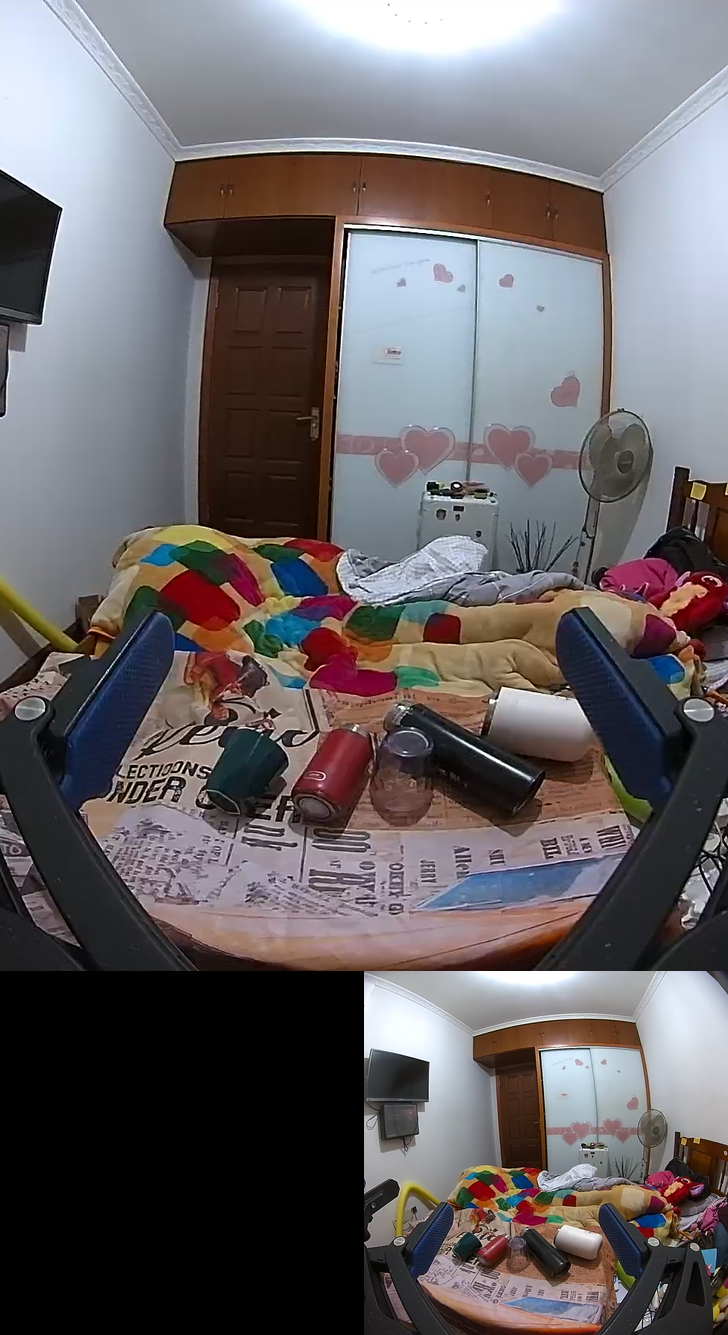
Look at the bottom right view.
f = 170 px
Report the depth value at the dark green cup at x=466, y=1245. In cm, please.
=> Around 45.0 cm.
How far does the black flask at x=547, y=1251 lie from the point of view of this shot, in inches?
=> Around 17.0 in.
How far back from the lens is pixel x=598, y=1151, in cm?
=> Estimated at 198.6 cm.
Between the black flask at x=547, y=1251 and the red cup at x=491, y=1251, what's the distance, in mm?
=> Somewhere around 164 mm.
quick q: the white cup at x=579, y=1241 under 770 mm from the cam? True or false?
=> true
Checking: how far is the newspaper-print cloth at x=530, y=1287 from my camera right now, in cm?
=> 35.8 cm.
